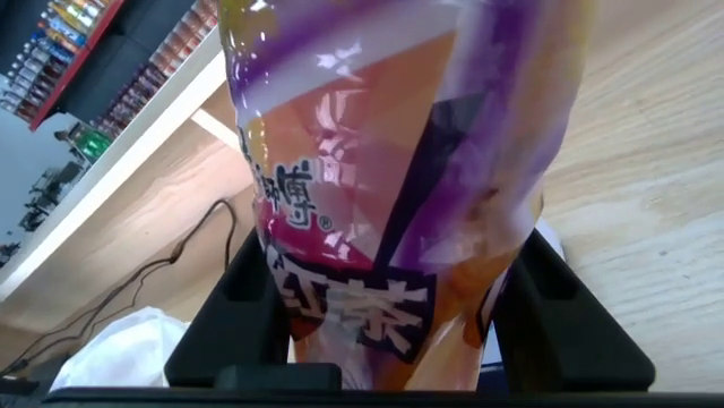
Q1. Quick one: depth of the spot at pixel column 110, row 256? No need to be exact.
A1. ~67 cm

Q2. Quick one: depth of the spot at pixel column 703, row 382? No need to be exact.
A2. ~16 cm

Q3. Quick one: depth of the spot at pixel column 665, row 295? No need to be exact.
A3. ~18 cm

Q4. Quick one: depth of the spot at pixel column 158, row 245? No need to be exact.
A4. ~66 cm

